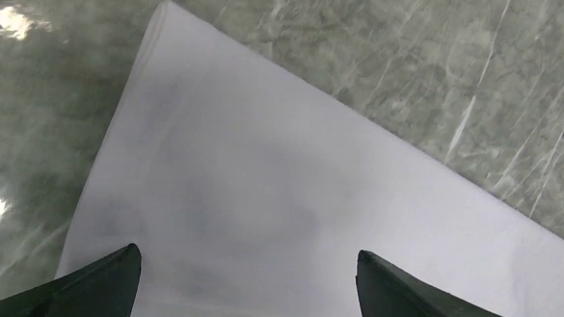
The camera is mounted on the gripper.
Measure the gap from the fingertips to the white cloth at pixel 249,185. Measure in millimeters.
38 mm.

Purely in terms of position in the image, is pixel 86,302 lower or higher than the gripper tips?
Lower.

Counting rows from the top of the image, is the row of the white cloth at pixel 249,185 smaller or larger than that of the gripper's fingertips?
Smaller.

